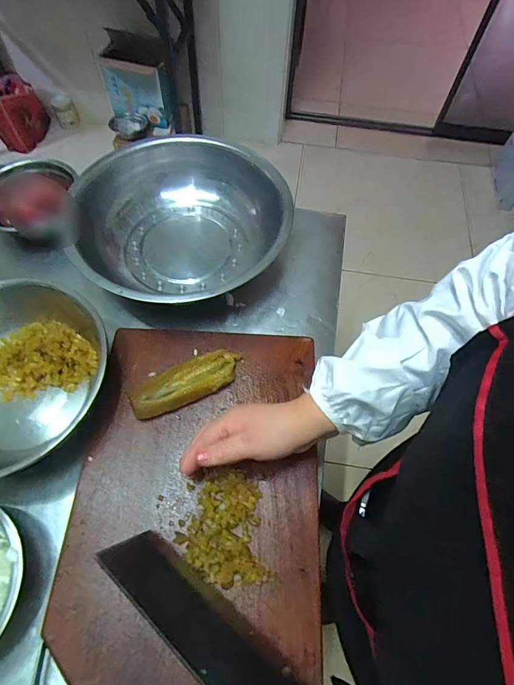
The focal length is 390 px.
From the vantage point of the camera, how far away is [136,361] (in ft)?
1.690

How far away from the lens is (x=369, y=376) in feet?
1.098

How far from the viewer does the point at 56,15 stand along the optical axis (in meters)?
1.542

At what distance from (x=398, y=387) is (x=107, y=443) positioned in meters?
0.338

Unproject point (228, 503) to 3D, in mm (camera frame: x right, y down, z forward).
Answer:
(-31, 178, 427)

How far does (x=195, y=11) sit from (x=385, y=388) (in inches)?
69.03

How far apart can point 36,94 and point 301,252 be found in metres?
1.896

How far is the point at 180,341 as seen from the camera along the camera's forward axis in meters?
0.527

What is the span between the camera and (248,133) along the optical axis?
192.1 cm

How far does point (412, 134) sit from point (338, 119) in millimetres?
387

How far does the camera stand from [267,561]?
0.409m

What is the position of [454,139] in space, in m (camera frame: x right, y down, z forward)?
(1.023, -1.054, 2.005)

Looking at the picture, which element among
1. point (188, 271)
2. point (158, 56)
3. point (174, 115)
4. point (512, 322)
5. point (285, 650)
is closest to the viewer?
point (512, 322)

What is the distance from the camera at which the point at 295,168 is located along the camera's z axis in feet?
6.507

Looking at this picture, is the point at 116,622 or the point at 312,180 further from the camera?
the point at 312,180

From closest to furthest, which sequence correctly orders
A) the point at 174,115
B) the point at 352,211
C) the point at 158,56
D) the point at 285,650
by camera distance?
the point at 285,650, the point at 158,56, the point at 174,115, the point at 352,211

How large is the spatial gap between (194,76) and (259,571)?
74.20 inches

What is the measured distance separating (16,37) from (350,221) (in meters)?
1.636

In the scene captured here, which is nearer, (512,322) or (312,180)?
(512,322)

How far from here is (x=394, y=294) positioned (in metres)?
1.496

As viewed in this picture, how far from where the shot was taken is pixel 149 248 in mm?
642

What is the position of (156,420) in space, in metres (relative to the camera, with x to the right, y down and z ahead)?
(-0.124, 0.097, 0.478)
